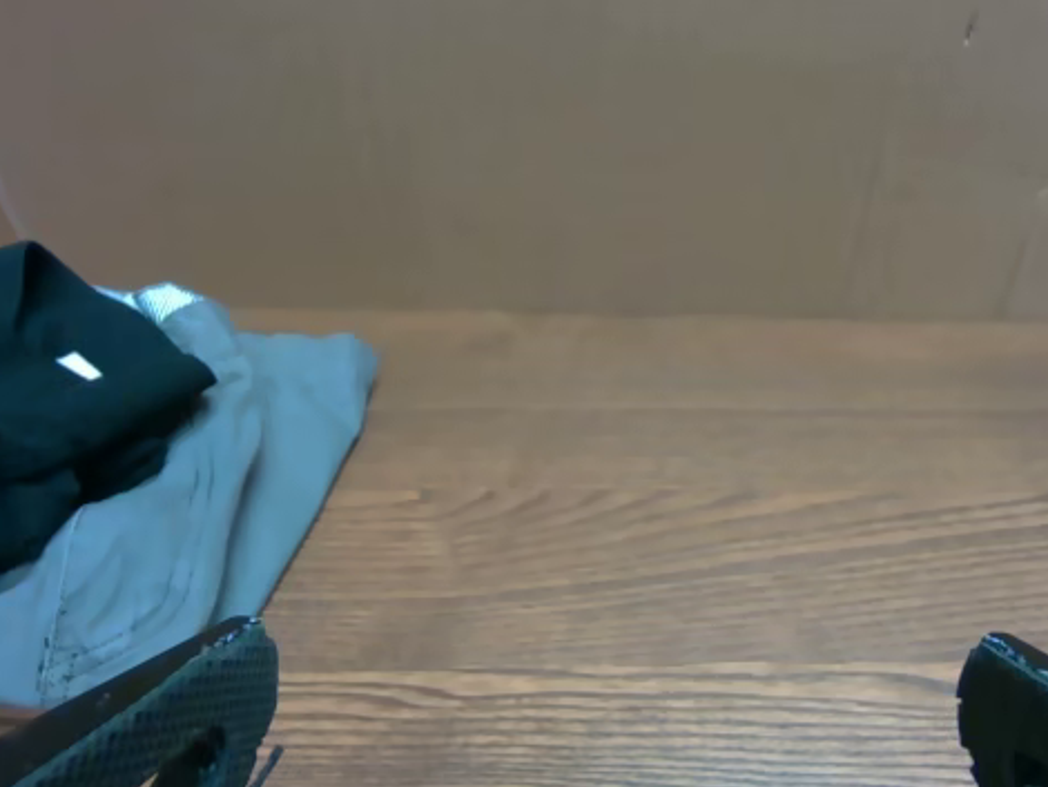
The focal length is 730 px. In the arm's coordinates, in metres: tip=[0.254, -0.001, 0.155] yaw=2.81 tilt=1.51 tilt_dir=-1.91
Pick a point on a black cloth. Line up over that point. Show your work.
Black cloth: at (34, 438)
Spot straight below the gripper: below the image
Offset right in the image ≈ -0.228 m
Offset up in the image ≈ 0.172 m
Image right, in the arm's axes = (cos(yaw), sin(yaw)) = (cos(2.81), sin(2.81)) = (-0.946, 0.326)
Image up, in the arm's axes = (-sin(yaw), cos(yaw)) = (-0.326, -0.946)
Move = offset right * image right + offset up * image up = -0.228 * (-0.946, 0.326) + 0.172 * (-0.326, -0.946) = (0.160, -0.237) m
New position = tip + move = (0.254, -0.001) + (0.160, -0.237) = (0.414, -0.238) m
Distance to move = sqrt(0.160^2 + (-0.237)^2) = 0.286 m
Lined up to begin with (within 0.02 m)? 0.286 >= 0.02, so no
